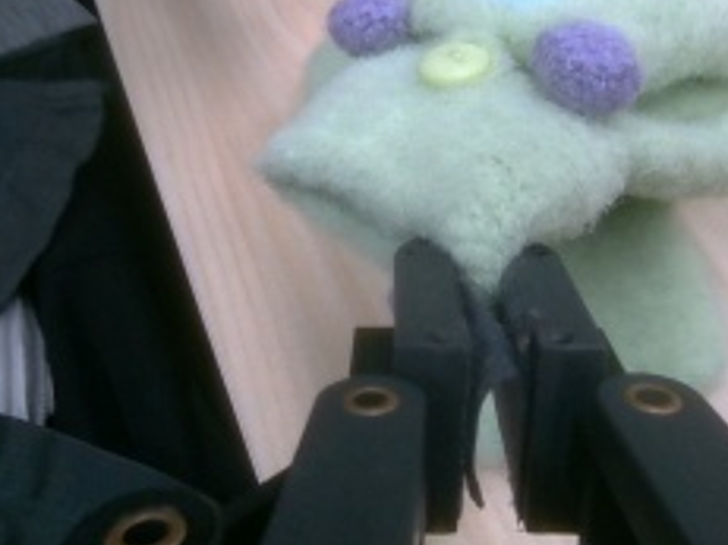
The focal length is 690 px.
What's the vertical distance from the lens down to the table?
6.1 inches
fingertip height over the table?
1.9 inches
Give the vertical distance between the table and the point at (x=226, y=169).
0.0 inches
